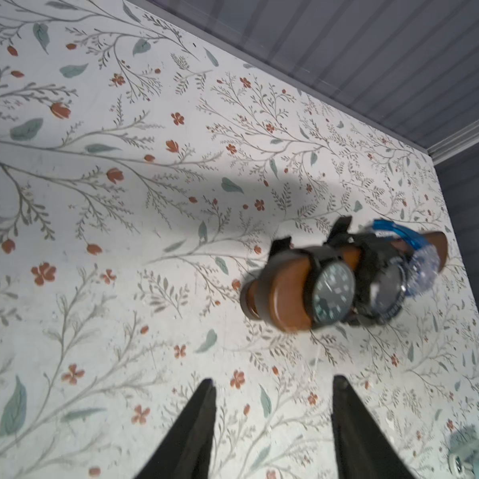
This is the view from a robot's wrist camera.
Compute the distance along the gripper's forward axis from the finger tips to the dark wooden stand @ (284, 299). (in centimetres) roughly 6.1 cm
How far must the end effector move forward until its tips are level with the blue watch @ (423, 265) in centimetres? roughly 12.8 cm
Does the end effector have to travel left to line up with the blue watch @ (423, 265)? no
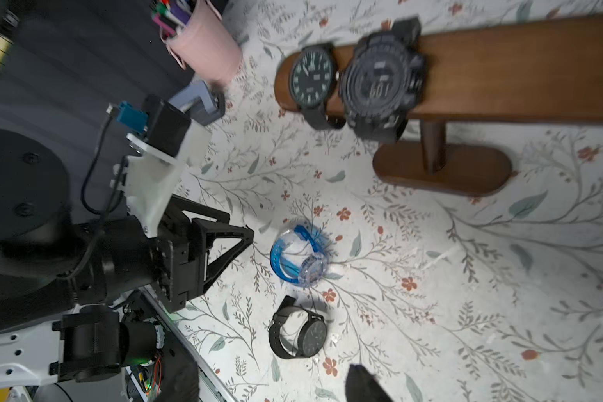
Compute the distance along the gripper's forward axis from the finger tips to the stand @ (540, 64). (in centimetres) roughly 9.8 cm
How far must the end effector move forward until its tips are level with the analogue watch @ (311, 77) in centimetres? roughly 17.5 cm
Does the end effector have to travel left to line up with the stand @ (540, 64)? no
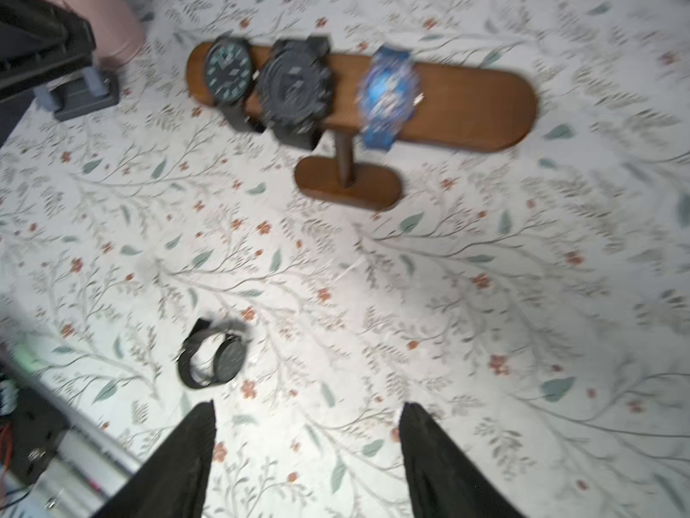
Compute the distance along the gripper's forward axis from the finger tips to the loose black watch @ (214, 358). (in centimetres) roughly 14.8 cm
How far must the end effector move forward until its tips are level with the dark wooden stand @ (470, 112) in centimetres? roughly 14.3 cm
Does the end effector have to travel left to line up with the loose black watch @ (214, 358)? yes
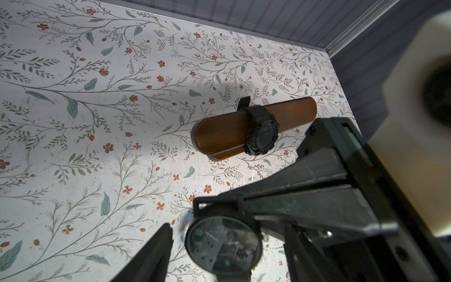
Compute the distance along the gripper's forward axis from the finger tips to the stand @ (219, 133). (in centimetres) roughly 11.9 cm
